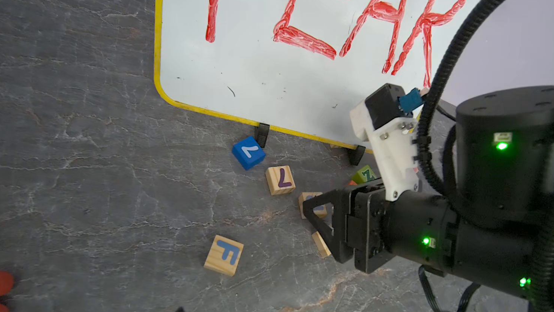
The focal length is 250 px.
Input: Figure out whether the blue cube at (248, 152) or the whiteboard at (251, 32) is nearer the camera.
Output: the whiteboard
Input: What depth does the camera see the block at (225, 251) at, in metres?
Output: 0.258 m
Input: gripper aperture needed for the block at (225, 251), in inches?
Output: 1.2 in
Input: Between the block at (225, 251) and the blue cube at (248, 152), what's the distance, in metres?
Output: 0.116 m
